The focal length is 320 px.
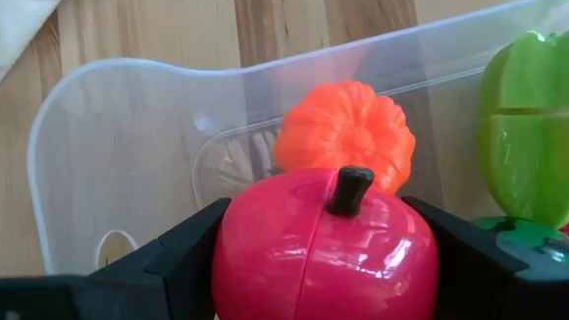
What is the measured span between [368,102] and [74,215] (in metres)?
0.14

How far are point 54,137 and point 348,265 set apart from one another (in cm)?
15.3

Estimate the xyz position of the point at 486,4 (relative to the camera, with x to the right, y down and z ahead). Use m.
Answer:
(0.098, -0.076, 0.151)

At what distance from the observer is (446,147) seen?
0.15 m

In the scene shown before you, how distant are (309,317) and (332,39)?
0.415ft

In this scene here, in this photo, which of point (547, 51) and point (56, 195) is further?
point (56, 195)

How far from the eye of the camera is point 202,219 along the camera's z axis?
0.09 meters

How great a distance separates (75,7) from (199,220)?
13.8 centimetres

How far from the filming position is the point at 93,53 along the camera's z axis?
153 mm

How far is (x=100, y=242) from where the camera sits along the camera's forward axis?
149mm

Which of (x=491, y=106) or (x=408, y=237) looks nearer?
(x=408, y=237)

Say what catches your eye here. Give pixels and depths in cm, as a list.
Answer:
- red apple [325,259]: 6.7 cm
- tupperware [117,127]: 15.1 cm
- orange [347,135]: 11.0 cm

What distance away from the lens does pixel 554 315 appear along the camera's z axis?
0.05 m

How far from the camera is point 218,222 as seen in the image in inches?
3.44

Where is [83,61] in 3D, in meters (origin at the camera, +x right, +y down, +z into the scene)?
(-0.097, -0.048, 0.153)

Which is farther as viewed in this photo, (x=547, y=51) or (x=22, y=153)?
(x=22, y=153)

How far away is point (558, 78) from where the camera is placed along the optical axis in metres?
0.11

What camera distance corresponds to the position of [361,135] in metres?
0.11
